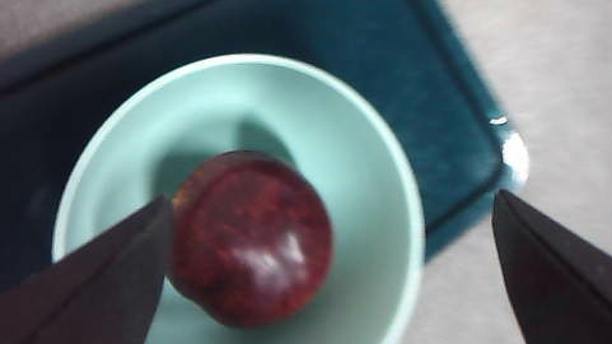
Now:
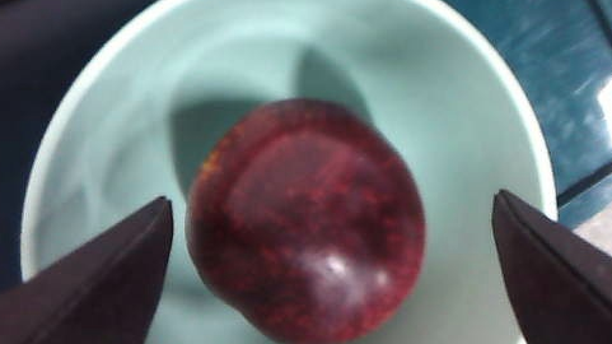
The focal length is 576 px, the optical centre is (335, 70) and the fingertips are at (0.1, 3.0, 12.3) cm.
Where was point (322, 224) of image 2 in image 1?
[260, 232]
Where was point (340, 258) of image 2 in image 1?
[273, 255]
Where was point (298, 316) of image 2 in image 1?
[244, 298]
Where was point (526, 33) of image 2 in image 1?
[408, 98]
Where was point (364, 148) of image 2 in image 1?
[288, 181]
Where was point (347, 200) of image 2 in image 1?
[277, 215]
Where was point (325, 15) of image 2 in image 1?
[258, 91]
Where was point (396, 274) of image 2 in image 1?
[313, 266]
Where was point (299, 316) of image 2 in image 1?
[245, 298]
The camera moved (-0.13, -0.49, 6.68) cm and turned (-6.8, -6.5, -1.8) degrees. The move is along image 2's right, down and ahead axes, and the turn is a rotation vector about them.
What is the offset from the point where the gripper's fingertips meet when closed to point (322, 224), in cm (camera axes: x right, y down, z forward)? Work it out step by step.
Same point in image 1: (260, 232)
Lens distortion: small
Without the rotation = (260, 232) rotated by (6.8, 6.5, 1.8) degrees = (323, 158)
Shift in y = 158 - 224 = -66 px
Pixels from centre = 158 - 70 = 88 px
Depth = (focal length × move down - pixels from centre × move ahead) / shift = (576 × (-0.49) - 88 × 6.68) / (-66) = (-282.24 - 587.84) / (-66) = -870.08 / (-66) = 13.2 cm
Right of the camera = (x - centre x) × depth / focal length = (322 - 335) × 13.2 / 576 = -0.3 cm
Down from the camera = (y - centre y) × depth / focal length = (224 - 70) × 13.2 / 576 = 3.5 cm
From the fingertips = (right, down, depth) - fingertips = (-0.3, 3.5, 13.2) - (0.1, 3.0, 12.3) = (-0.4, 0.5, 0.9) cm
If I closed now, would that point be between the fingertips? maybe
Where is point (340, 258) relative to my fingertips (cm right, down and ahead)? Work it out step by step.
Same point in image 1: (273, 255)
Lens distortion: small
Without the rotation = (273, 255) rotated by (6.8, 6.5, 1.8) degrees = (335, 180)
Shift in y = 180 - 258 = -78 px
Pixels from centre = 180 - 70 = 110 px
Depth = (focal length × move down - pixels from centre × move ahead) / shift = (576 × (-0.49) - 110 × 6.68) / (-78) = (-282.24 - 734.8) / (-78) = -1017.04 / (-78) = 13.0 cm
Right of the camera = (x - centre x) × depth / focal length = (340 - 335) × 13.0 / 576 = 0.1 cm
Down from the camera = (y - centre y) × depth / focal length = (258 - 70) × 13.0 / 576 = 4.2 cm
From the fingertips = (right, down, depth) - fingertips = (0.1, 4.2, 13.0) - (0.1, 3.0, 12.3) = (0.0, 1.2, 0.7) cm
If I closed now, would that point be between the fingertips? maybe
